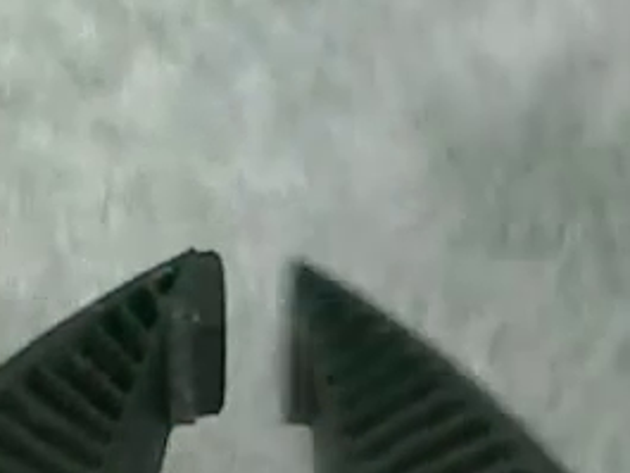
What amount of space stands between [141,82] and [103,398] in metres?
0.108

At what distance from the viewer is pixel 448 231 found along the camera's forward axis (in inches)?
8.93

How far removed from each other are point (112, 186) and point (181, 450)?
0.194 feet

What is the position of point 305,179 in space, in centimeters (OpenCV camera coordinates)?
(-0.2, -1.2, 21.8)

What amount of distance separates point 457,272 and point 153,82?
76mm

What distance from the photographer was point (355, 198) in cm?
22.1

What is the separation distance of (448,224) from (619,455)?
71 mm

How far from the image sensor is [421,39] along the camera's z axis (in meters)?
0.212

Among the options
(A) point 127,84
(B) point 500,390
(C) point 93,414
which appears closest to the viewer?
(C) point 93,414

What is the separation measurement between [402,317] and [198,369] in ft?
0.364

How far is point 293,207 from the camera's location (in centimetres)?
22.0

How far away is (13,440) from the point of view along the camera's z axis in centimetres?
9.9

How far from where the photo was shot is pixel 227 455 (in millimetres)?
235

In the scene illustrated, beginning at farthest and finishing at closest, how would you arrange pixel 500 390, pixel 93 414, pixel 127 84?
pixel 500 390 > pixel 127 84 > pixel 93 414

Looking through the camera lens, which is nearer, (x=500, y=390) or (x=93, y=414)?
(x=93, y=414)

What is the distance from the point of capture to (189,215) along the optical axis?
21.7cm

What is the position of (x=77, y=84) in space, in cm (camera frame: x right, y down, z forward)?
(-4.6, -2.9, 20.6)

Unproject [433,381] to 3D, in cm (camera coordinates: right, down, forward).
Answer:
(1.2, 1.5, 11.1)

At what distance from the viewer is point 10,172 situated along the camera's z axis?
21.0 centimetres

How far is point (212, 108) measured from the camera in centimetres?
21.1

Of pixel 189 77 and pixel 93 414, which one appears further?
pixel 189 77
